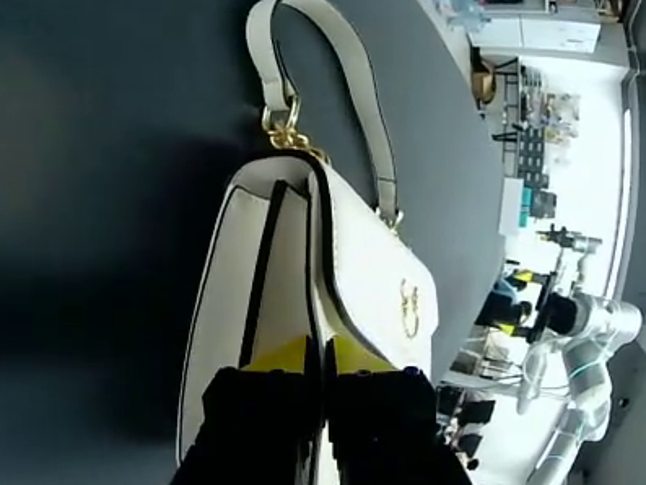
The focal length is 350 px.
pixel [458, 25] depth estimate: 118.9 in
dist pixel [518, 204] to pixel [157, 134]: 76.3 in
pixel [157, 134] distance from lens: 4.5 in
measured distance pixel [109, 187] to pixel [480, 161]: 32.3 in
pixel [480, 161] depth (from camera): 29.9 in
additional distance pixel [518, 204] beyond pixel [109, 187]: 61.9 in
